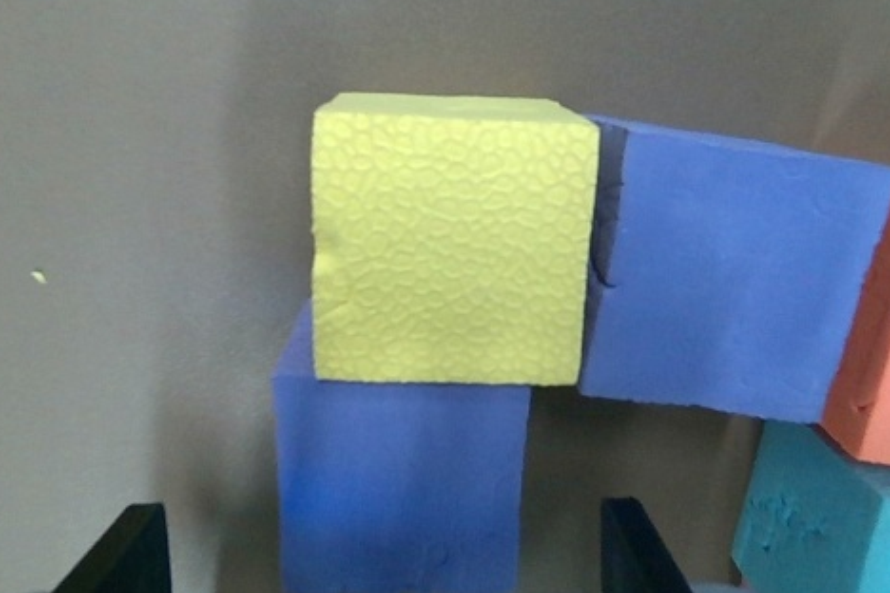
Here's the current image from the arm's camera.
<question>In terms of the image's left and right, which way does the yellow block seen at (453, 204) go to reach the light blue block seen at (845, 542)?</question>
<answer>right</answer>
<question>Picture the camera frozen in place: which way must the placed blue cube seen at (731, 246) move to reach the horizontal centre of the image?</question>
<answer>left</answer>
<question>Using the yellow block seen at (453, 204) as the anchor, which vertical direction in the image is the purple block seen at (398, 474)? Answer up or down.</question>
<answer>down</answer>
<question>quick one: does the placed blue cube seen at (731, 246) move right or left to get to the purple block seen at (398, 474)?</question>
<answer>left</answer>
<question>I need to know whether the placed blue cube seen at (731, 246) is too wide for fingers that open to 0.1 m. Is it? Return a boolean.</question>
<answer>False</answer>
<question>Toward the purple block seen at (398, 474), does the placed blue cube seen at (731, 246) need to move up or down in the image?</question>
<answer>down</answer>
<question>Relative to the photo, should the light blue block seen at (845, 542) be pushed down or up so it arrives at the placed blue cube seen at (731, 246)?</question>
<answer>up</answer>
